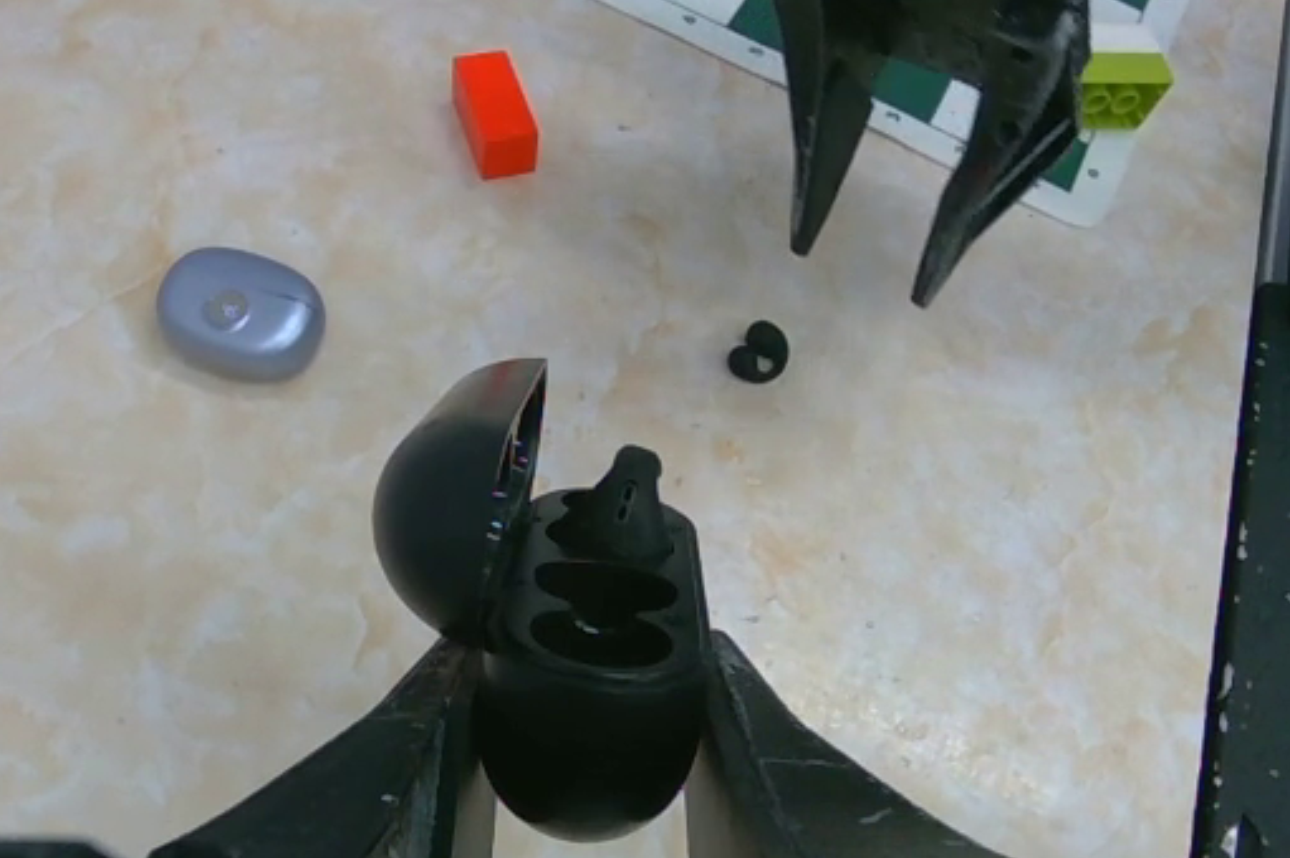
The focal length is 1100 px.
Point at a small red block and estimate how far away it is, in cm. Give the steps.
Position in the image: (496, 112)
Endpoints: (479, 54), (514, 178)
Apparent span = √((514 − 479)² + (178 − 54)²) = 129 px
Actual span ≈ 5.6 cm
Distance = focal length × actual span ÷ apparent span = 1100 × 5.6 ÷ 129 = 47.8 cm
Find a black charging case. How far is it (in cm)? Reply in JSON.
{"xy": [589, 672], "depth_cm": 10.4}
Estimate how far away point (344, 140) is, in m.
0.48
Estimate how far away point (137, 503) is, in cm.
40.1
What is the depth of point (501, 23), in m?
0.52
